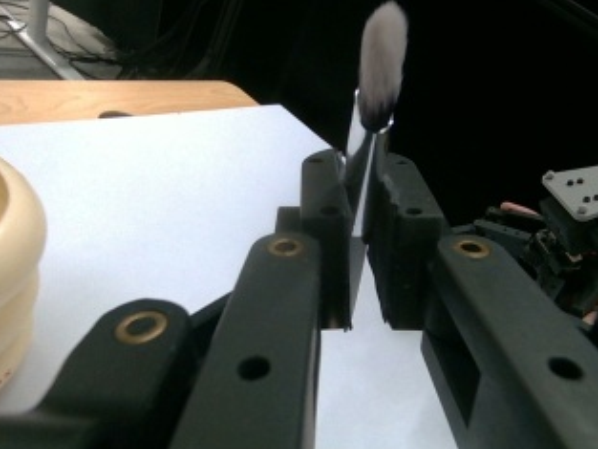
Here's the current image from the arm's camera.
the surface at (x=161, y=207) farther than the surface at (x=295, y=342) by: 30cm
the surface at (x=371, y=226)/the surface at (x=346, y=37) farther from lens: The surface at (x=346, y=37)
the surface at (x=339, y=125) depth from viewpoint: 144cm
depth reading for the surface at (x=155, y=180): 38cm
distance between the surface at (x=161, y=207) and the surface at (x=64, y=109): 18cm
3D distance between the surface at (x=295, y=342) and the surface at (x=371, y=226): 5cm
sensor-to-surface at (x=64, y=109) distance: 44cm
